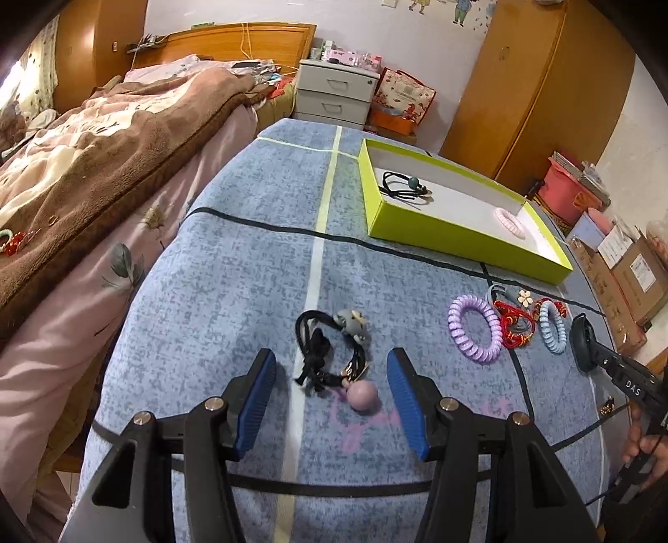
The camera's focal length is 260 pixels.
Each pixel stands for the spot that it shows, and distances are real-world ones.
distance from point <442, 418> to point <496, 397> is roughly 9.9 cm
The difference in camera distance, point <202, 207> minus point <496, 397>, is 4.2 cm.
Point <475, 371> lies at roughly 14.2 cm from the camera.
The distance between the lens and point <234, 346> is 12.1 cm.
The distance from the camera to point <442, 418> comes out to 7.0 cm.
Looking at point <359, 105> and point <269, 161>, the camera sits closer to point <269, 161>.
The straight-line distance between point <269, 161> and point <202, 207> is 10.5 cm.
Point <234, 346> lies at a distance from point <475, 371> of about 14.7 cm.
